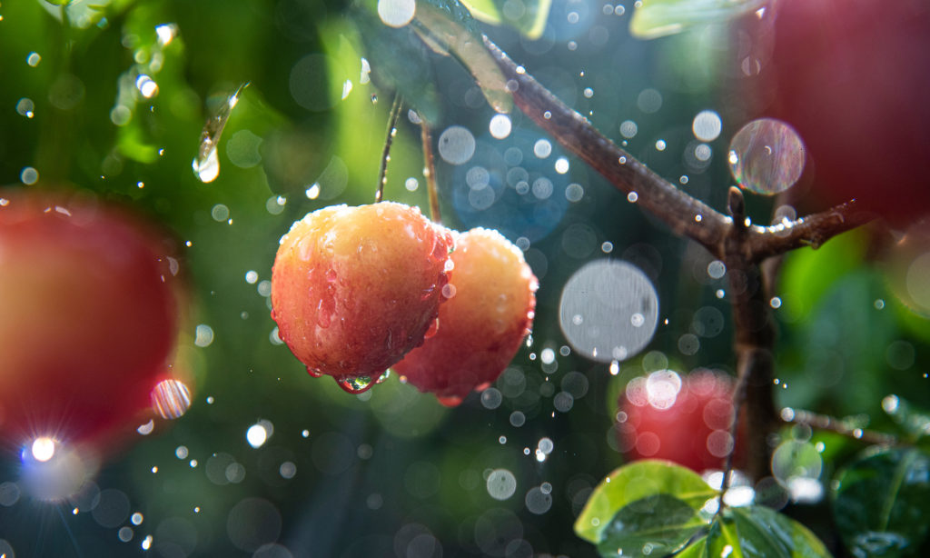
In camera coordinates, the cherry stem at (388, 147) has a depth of twelve centimetres.
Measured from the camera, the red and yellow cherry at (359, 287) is eleven centimetres away.
